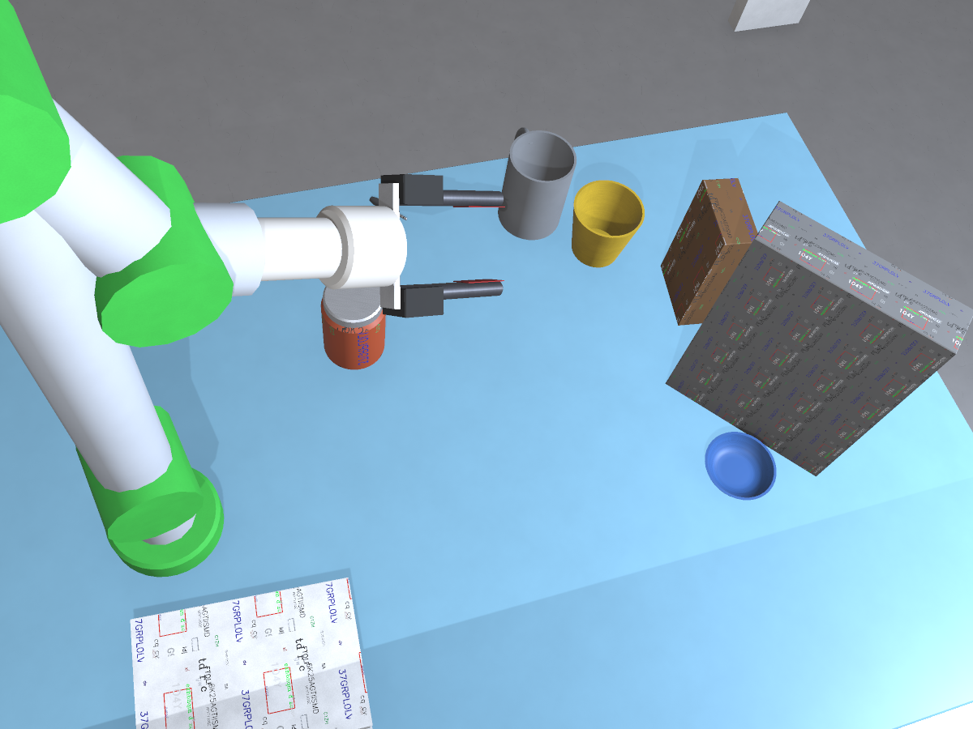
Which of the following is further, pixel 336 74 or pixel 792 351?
pixel 336 74

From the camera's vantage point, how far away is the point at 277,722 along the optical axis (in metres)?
0.869

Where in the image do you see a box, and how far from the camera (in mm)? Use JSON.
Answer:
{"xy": [707, 249], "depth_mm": 1058}

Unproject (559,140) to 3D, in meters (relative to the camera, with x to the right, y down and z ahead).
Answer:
(0.089, -0.276, 1.143)

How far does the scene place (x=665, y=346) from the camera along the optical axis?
1148 mm

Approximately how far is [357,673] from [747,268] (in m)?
0.543

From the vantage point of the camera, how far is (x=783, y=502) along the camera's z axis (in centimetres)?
106.5

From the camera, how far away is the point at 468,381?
1093mm

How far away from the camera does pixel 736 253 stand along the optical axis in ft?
3.390

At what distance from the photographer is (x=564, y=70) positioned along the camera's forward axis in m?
2.219

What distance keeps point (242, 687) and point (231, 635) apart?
51mm

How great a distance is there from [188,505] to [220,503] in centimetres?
13.3

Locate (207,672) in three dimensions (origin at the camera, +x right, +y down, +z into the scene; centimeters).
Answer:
(-26.5, 29.3, 88.3)

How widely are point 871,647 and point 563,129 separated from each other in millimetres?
1432

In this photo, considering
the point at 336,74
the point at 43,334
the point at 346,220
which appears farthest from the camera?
the point at 336,74

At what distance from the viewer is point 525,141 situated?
1.146 m

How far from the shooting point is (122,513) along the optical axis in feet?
2.596

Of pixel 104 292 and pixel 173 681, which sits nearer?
pixel 104 292
